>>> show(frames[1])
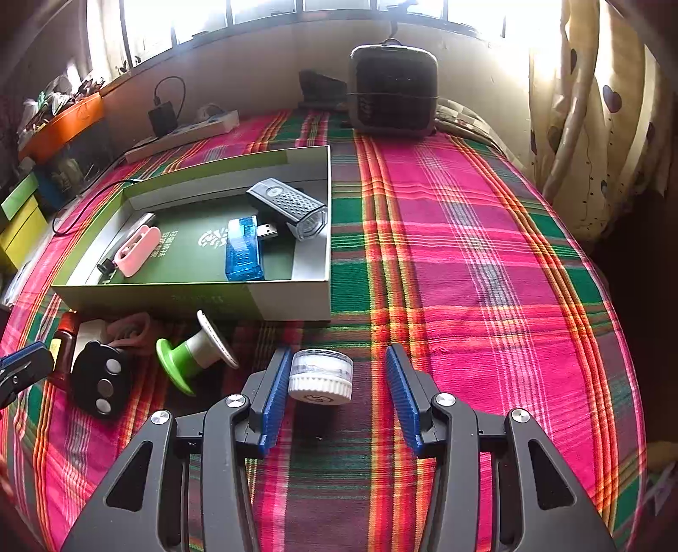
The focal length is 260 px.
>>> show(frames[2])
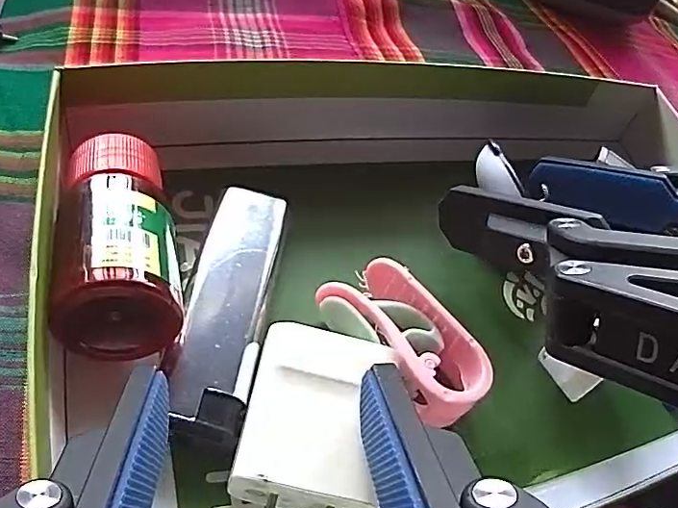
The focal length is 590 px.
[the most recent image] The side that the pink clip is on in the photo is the right.
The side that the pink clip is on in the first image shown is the left.
